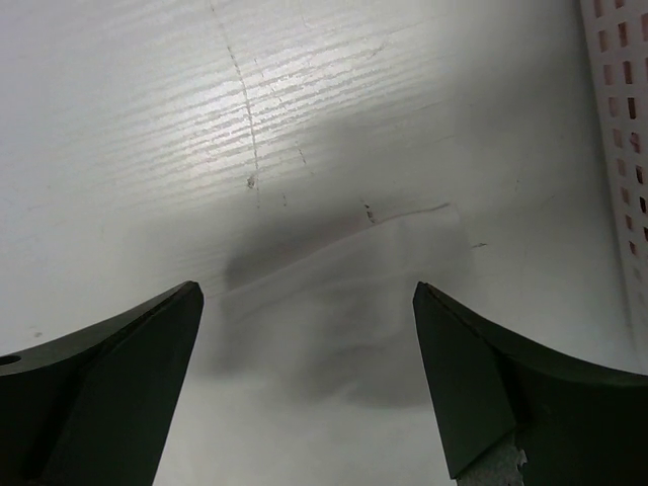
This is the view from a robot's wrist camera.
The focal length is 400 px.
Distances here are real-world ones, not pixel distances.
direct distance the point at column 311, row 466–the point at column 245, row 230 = 12.4 centimeters
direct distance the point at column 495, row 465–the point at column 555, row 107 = 13.1 centimeters
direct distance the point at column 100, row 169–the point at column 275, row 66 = 8.1 centimeters
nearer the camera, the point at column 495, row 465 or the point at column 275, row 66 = the point at column 495, row 465
